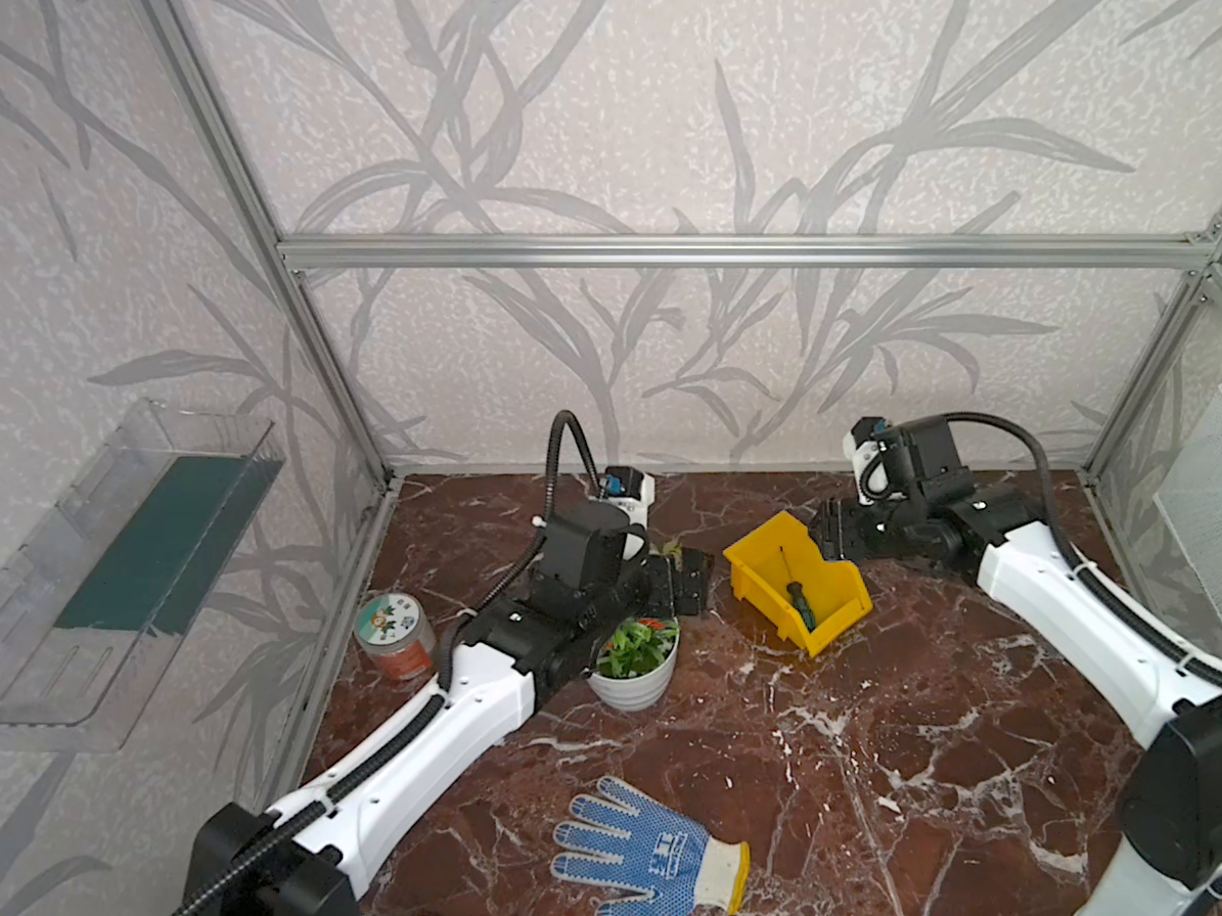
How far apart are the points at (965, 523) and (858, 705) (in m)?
0.436
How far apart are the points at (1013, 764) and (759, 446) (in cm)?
61.6
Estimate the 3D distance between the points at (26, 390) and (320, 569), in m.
0.510
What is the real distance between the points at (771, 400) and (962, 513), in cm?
61.1
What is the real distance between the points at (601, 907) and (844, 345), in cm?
80.6
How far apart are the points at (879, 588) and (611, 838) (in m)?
0.506
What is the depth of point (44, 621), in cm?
65.0
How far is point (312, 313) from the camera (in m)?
1.018
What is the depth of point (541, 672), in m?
0.563
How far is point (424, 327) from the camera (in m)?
1.067
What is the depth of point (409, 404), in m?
1.171
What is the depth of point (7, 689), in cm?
61.7
